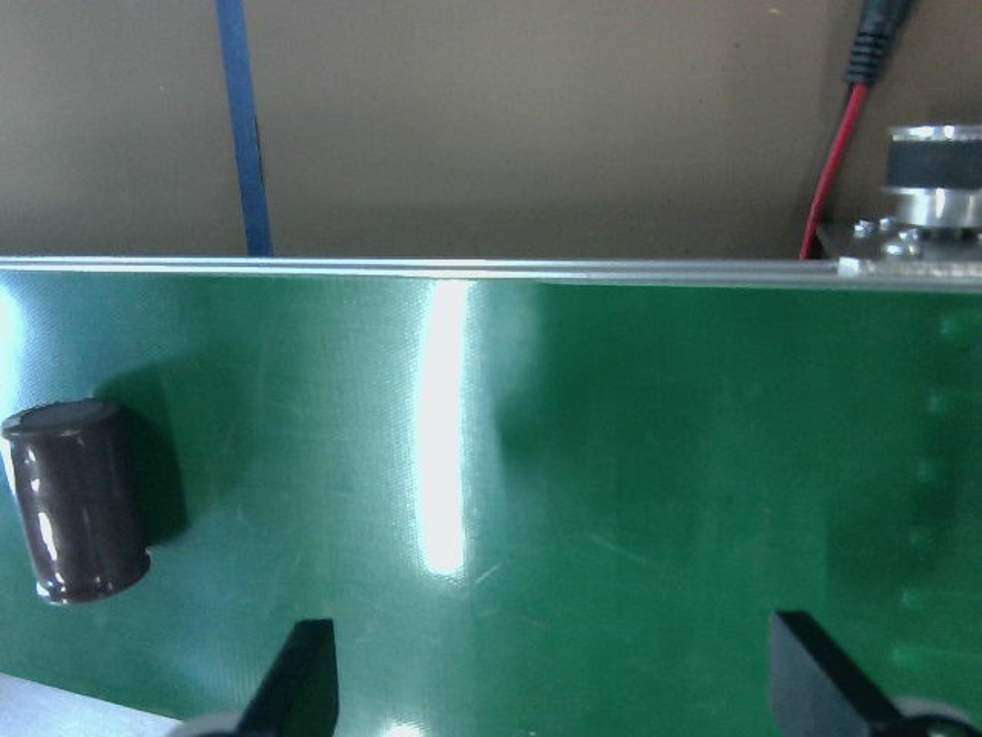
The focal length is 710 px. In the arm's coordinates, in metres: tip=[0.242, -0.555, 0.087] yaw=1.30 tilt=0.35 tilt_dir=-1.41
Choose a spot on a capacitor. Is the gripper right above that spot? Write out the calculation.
Capacitor: at (69, 461)
Where the gripper would land: (567, 586)
Error right in the picture ≈ -0.129 m
Error up in the picture ≈ 0.028 m
Picture right, in the arm's axes = (cos(yaw), sin(yaw)) = (cos(1.30), sin(1.30)) = (0.267, 0.964)
Picture up, in the arm's axes = (-sin(yaw), cos(yaw)) = (-0.964, 0.267)
Move = error right × picture right + error up × picture up = -0.129 × (0.267, 0.964) + 0.028 × (-0.964, 0.267) = (-0.061, -0.117) m
Target = tip + move = (0.242, -0.555) + (-0.061, -0.117) = (0.181, -0.672) m
Distance to move = √((-0.061)² + (-0.117)²) = 0.132 m
Lined up (within 0.02 m)? 0.132 ≥ 0.02, so no
